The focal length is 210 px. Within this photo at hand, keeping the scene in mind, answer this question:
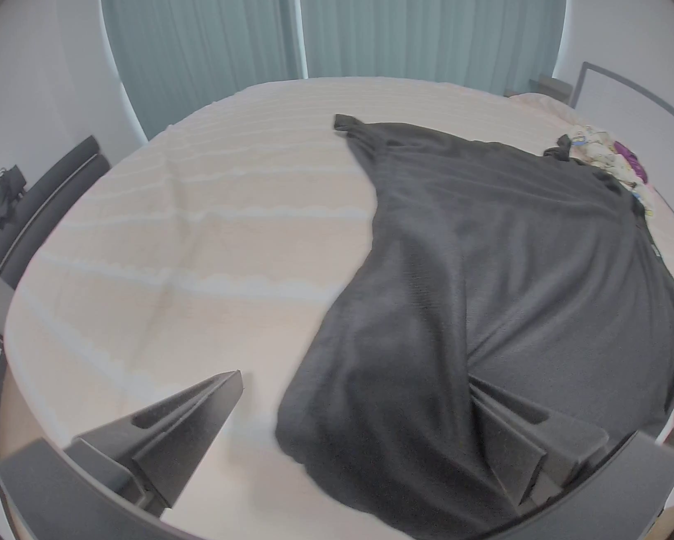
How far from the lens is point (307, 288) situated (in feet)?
0.421

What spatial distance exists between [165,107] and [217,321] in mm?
2200

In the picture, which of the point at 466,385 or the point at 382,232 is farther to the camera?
the point at 382,232

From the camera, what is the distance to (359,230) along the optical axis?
6.15 inches

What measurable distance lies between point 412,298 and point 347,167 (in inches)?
6.53

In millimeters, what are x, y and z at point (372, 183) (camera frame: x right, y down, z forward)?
(34, -82, 193)

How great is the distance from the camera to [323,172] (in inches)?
8.34

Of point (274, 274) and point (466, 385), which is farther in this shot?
point (274, 274)

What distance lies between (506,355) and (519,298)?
0.131 feet

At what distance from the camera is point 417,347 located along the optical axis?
0.093 m

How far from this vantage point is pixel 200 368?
0.100m

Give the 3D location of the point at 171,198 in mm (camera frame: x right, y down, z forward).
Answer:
(-196, -84, 208)

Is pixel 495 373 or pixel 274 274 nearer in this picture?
pixel 495 373

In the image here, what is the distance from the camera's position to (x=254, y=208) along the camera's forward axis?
0.593 ft

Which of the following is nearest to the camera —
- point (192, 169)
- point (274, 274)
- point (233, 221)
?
point (274, 274)

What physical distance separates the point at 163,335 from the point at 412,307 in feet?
0.497

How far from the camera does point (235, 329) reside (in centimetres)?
11.4

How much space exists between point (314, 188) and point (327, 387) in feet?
0.549

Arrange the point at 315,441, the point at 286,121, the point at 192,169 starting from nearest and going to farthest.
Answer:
the point at 315,441 → the point at 192,169 → the point at 286,121

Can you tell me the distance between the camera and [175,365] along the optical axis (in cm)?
10.0

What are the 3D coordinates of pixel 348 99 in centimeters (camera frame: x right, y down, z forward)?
(2.8, -43.2, 45.3)

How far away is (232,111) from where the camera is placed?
48.3cm

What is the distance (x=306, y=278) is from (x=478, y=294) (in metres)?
0.105
